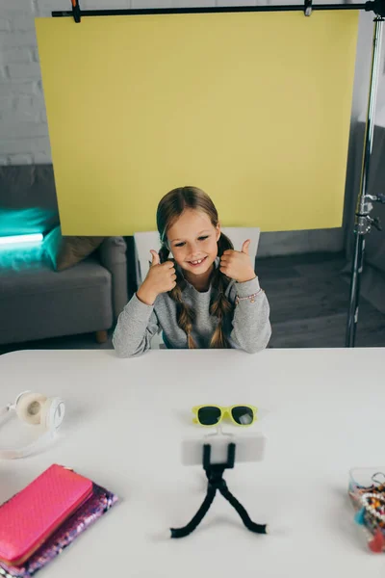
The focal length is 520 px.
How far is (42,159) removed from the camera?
2.98m

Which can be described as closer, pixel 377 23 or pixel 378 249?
pixel 377 23

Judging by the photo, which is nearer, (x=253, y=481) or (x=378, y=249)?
(x=253, y=481)

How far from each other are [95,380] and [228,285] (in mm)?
421

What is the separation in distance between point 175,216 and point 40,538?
727 mm

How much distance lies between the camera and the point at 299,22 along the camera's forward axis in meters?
1.26

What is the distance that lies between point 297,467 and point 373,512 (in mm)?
154

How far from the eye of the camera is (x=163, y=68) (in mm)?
1295

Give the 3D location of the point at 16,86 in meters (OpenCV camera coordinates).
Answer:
(-0.94, -1.09, 2.80)

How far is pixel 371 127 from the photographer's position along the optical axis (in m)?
1.30

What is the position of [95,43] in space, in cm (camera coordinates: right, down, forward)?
(-24, -60, 128)

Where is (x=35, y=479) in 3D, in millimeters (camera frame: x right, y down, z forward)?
(-256, 310, 851)

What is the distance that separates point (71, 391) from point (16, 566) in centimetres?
44

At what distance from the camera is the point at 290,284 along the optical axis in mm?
3139

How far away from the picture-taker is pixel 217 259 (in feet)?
4.65

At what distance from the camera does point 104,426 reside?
3.24 ft

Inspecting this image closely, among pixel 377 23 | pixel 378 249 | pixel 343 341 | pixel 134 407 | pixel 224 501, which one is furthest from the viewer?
pixel 378 249

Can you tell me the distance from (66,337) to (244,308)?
1519mm

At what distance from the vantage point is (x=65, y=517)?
0.76 meters

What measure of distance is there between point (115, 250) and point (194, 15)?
49.9 inches

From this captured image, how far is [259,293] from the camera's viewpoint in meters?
1.23

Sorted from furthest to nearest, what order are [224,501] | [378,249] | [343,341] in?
[378,249], [343,341], [224,501]

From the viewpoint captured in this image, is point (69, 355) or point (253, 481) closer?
point (253, 481)
